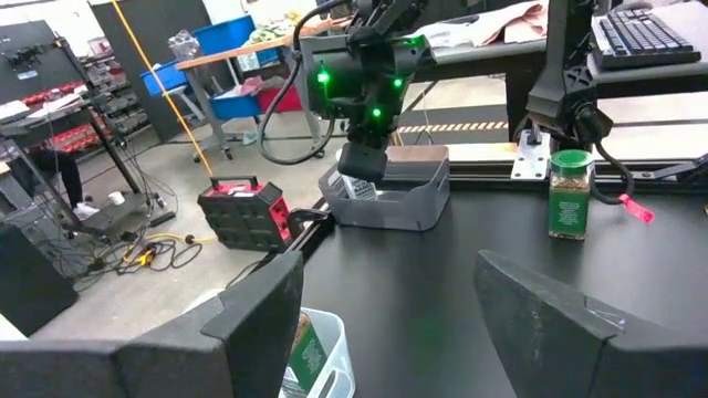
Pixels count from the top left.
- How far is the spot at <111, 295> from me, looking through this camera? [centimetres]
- 219 centimetres
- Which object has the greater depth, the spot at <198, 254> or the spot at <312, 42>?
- The spot at <198, 254>
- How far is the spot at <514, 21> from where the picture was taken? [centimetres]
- 83 centimetres
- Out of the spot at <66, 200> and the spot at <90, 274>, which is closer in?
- The spot at <90, 274>
